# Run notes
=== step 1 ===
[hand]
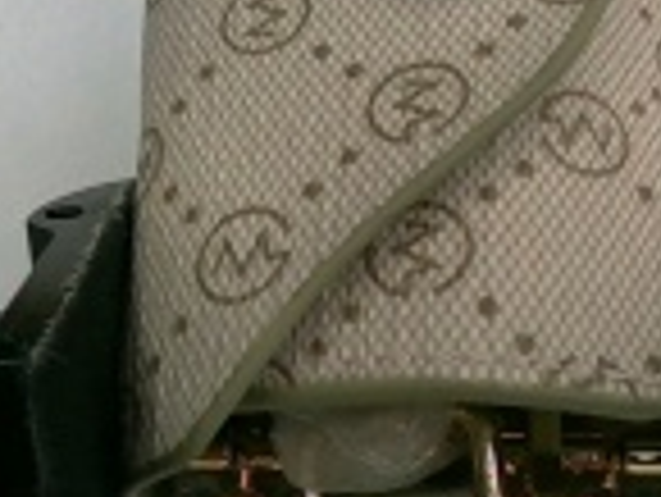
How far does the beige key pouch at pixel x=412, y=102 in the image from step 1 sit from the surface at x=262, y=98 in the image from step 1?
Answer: The distance separating the surface at x=262, y=98 in the image from step 1 and the beige key pouch at pixel x=412, y=102 in the image from step 1 is roughly 0.014 m.
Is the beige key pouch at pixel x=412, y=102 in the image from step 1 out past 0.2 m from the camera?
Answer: no
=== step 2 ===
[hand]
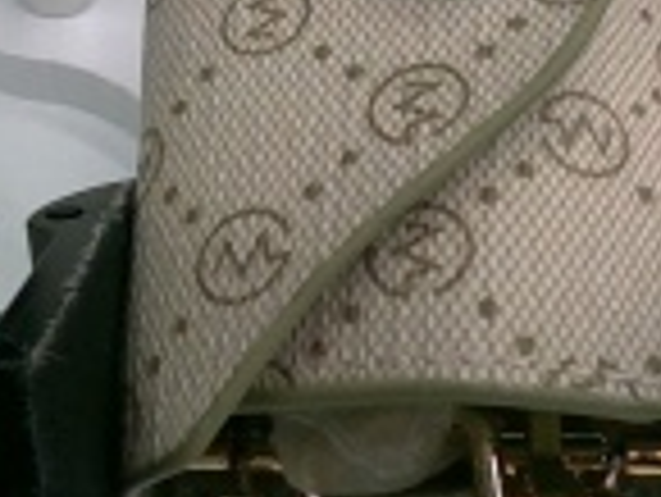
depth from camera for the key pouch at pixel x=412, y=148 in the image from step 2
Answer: Looking through the camera, the key pouch at pixel x=412, y=148 in the image from step 2 is about 0.090 m away.
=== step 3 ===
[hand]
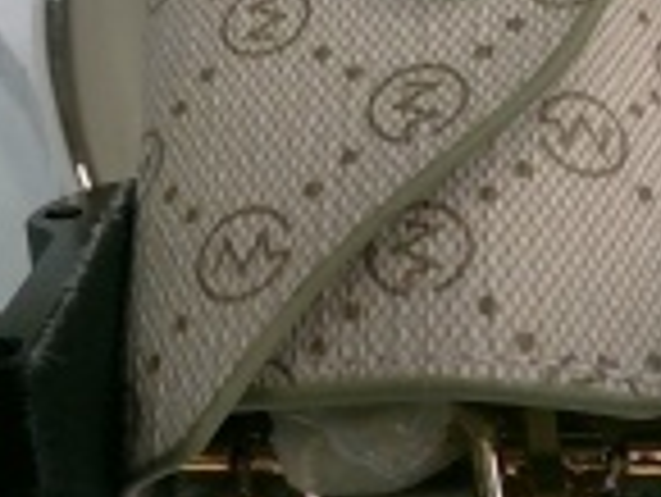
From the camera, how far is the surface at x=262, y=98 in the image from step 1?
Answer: The distance from the camera to the surface at x=262, y=98 in the image from step 1 is 0.094 m.
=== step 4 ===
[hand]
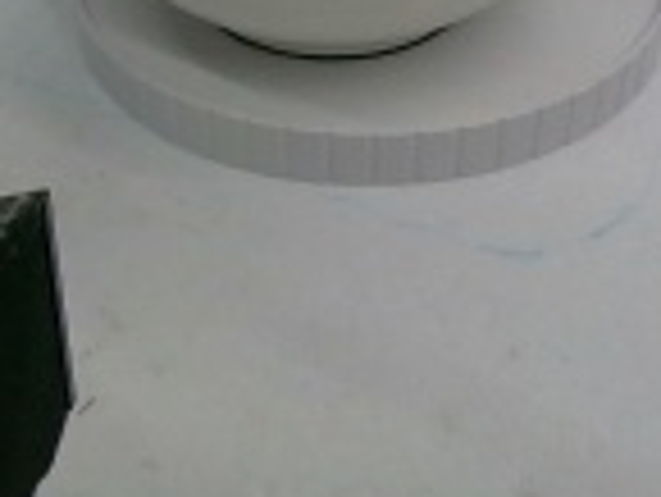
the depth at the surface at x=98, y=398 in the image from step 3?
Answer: The z-distance from the camera to the surface at x=98, y=398 in the image from step 3 is 0.088 m.
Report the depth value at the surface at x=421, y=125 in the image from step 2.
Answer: The camera sees the surface at x=421, y=125 in the image from step 2 at a depth of 0.091 m.
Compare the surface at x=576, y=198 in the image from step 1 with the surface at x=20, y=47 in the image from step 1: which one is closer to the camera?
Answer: Measured from the camera, the closer of the surface at x=576, y=198 in the image from step 1 and the surface at x=20, y=47 in the image from step 1 is the surface at x=576, y=198 in the image from step 1.
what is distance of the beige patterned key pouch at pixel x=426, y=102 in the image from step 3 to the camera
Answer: The camera is separated from the beige patterned key pouch at pixel x=426, y=102 in the image from step 3 by 0.090 m.
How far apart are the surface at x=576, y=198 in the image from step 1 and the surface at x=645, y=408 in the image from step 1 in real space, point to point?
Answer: Taking depth into account, the surface at x=576, y=198 in the image from step 1 and the surface at x=645, y=408 in the image from step 1 are 0.019 m apart.
